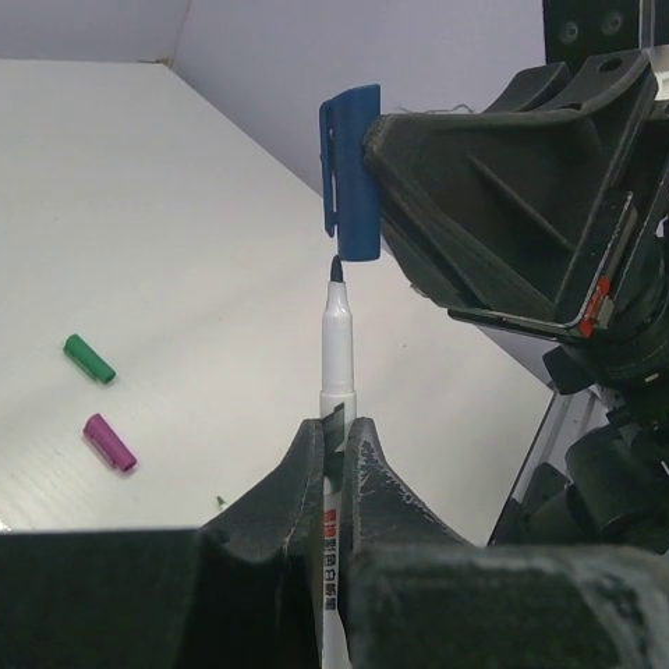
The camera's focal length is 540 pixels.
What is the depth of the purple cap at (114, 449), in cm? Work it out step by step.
Real span ≈ 4.3 cm
Opposite edges: (88, 419), (131, 469)
Span in the image = √((131 - 88)² + (469 - 419)²) = 66 px
Distance from the camera = focal length · real span / span in the image = 540 · 4.3 / 66 = 35.2 cm
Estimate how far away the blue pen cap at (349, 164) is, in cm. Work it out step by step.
Real span ≈ 4.1 cm
Opposite edges: (349, 89), (349, 261)
Span in the image = 261 - 89 = 172 px
Distance from the camera = focal length · real span / span in the image = 540 · 4.1 / 172 = 12.9 cm
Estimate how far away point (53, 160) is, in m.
0.514
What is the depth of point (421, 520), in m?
0.081
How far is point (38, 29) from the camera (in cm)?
63.1
